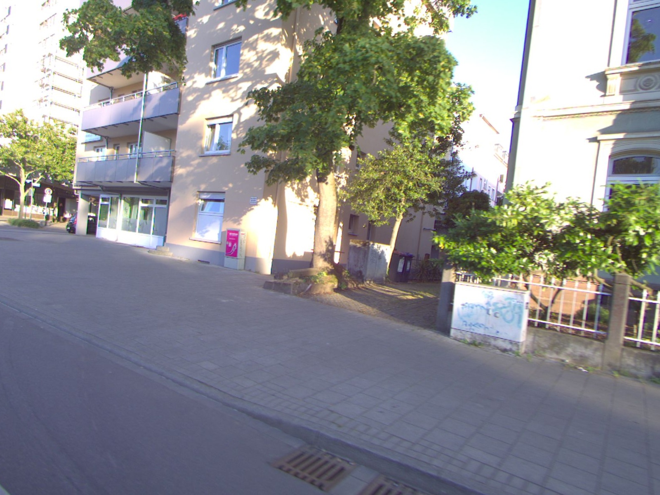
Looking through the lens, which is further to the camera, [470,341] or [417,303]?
[417,303]

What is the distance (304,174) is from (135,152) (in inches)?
651

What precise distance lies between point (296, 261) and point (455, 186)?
6194 mm

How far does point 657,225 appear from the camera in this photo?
5.83 metres

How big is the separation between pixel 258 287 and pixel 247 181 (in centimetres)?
509

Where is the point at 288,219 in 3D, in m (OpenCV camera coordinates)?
(-1.50, -0.97, 14.86)

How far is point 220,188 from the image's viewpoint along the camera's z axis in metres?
15.2

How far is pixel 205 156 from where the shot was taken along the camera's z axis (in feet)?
51.7

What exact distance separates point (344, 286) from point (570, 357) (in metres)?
5.89

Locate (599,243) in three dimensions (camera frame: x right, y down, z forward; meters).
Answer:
(3.99, -0.04, 6.11)

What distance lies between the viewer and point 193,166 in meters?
16.2

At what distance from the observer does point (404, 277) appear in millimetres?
14919

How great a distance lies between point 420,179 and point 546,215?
21.8ft

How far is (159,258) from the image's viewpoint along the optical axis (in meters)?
15.3

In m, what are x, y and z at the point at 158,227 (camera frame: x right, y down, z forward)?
(-8.79, -0.97, 20.69)

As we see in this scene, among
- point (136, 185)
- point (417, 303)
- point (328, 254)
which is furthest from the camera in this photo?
point (136, 185)

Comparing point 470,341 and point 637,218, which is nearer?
point 637,218

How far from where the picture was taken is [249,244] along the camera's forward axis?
14.0 metres

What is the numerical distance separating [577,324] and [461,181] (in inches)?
246

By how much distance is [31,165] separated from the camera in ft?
117

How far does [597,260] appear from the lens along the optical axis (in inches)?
244

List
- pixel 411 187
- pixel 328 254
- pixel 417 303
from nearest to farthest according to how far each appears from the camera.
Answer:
1. pixel 417 303
2. pixel 328 254
3. pixel 411 187

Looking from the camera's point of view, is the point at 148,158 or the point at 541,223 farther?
the point at 148,158
